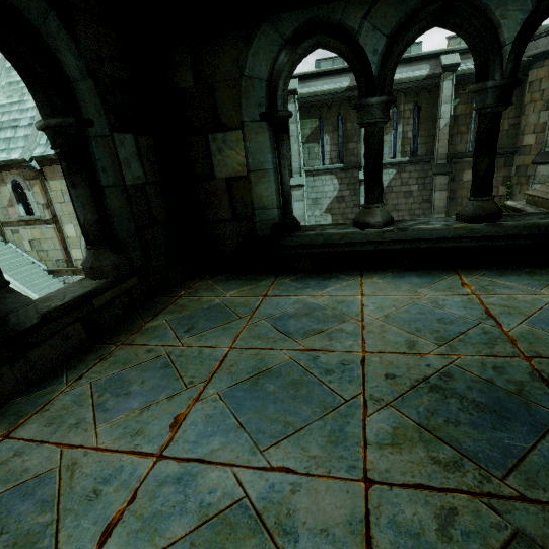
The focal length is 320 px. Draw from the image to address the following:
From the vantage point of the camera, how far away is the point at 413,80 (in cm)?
1556

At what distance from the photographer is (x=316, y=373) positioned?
5.91ft

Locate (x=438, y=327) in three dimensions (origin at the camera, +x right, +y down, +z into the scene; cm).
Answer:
(110, 36, 212)

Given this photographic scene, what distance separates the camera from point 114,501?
1.21m

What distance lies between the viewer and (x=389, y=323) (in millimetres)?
2250

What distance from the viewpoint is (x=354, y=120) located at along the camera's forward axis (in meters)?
16.9

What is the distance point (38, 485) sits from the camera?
132 cm

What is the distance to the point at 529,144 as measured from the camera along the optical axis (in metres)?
15.1

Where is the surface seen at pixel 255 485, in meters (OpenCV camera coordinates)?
(-0.07, 0.80, 1.20)

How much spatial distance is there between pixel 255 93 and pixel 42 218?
1919 cm

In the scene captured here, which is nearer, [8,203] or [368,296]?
[368,296]

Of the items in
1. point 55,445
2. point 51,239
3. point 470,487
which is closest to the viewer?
point 470,487

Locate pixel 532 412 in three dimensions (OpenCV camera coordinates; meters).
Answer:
(1.14, 0.61, 1.37)

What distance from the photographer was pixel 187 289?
11.0ft

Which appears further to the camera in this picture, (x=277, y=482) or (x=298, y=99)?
(x=298, y=99)

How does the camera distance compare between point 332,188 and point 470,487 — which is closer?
point 470,487

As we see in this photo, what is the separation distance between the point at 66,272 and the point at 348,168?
16.6 m

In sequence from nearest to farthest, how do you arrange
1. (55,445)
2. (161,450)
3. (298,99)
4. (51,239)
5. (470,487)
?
(470,487)
(161,450)
(55,445)
(298,99)
(51,239)

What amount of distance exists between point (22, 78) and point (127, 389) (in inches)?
88.6

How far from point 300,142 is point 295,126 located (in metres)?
0.82

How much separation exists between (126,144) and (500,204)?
1869 cm

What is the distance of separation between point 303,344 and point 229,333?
582 mm

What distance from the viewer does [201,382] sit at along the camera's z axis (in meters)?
1.85
